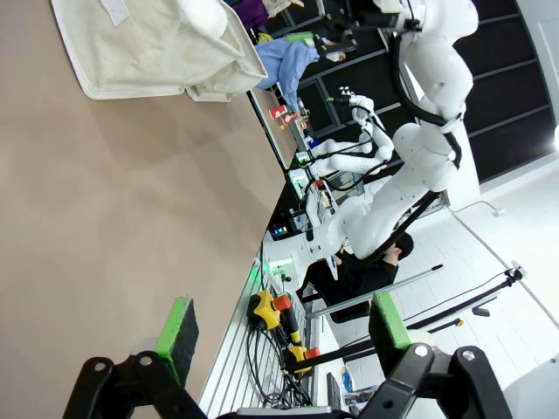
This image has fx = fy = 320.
**Question:** What is the true 3D distance from the basket near (158, 52) to the point at (482, 93)? Use centimetres.
**Answer:** 459.0 cm.

**Question:** In three-dimensional space, how far apart are the point at (497, 207) and the point at (415, 295)? Use centimetres.
**Answer:** 177.0 cm.

**Question:** Not the pixel distance, the real one: how far is the point at (106, 232) from the point at (488, 394)? Use centimetres.
**Answer:** 28.9 cm.

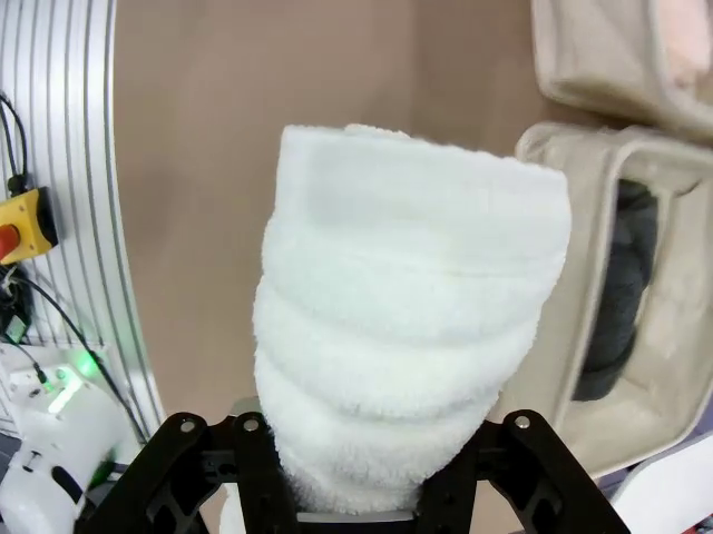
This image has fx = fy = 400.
**Question:** What is the true 3D distance from the dark grey towel near (625, 277) to the white towel near (407, 334)? Use centimetres.
**Answer:** 27.8 cm.

**Question:** In three-dimensional space, how far apart are the point at (206, 454) and the point at (443, 436)? Use centimetres.
**Answer:** 6.3 cm.

**Question:** Not the pixel distance, the real one: how far is the point at (490, 468) from the point at (68, 424)? Use centimetres.
**Answer:** 54.2 cm.

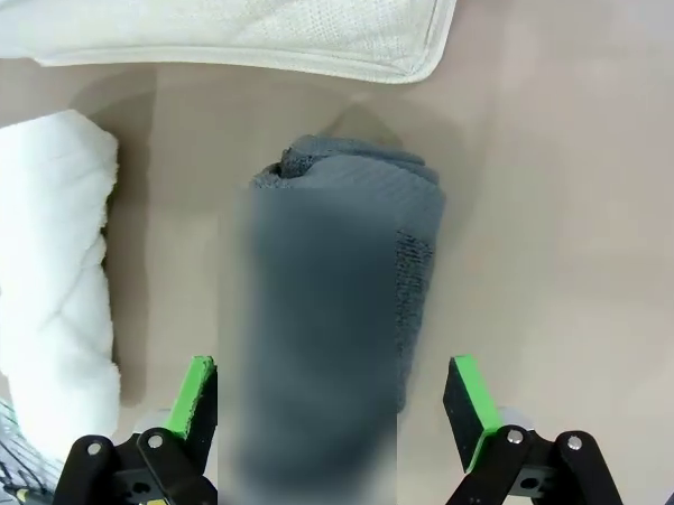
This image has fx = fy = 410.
**Question:** What is the true 3D distance from the point at (656, 94) to the point at (529, 193)? Use centimetres.
**Answer:** 10.3 cm.

**Question:** In three-dimensional space, how far apart are the point at (129, 90) and the point at (643, 504)? Use centimetres.
**Answer:** 49.3 cm.

**Question:** Not the pixel distance, the real one: how far is the point at (323, 435) from the point at (415, 120)? Use centimetres.
**Answer:** 15.4 cm.

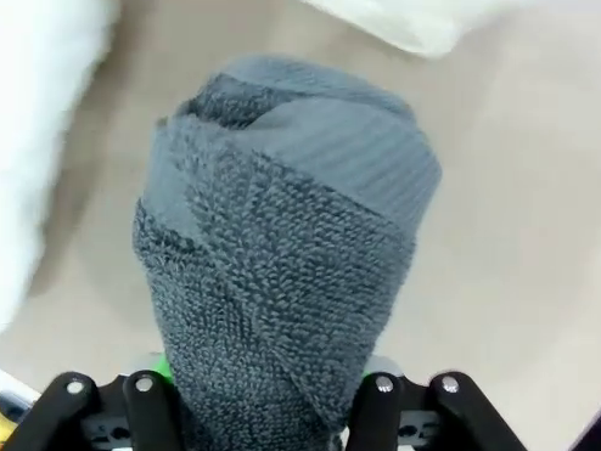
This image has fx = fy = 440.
**Question:** What is the true 3D distance from the roll near (285, 269) to the point at (437, 96)? Use centimetres.
**Answer:** 18.7 cm.

**Question:** In three-dimensional space, how far apart are the point at (172, 203) and the point at (130, 257)? Use centimetres.
**Answer:** 17.8 cm.

**Question:** Not the pixel distance, the real one: how far is the point at (218, 278) from the point at (357, 128)? Use centimetres.
**Answer:** 4.2 cm.

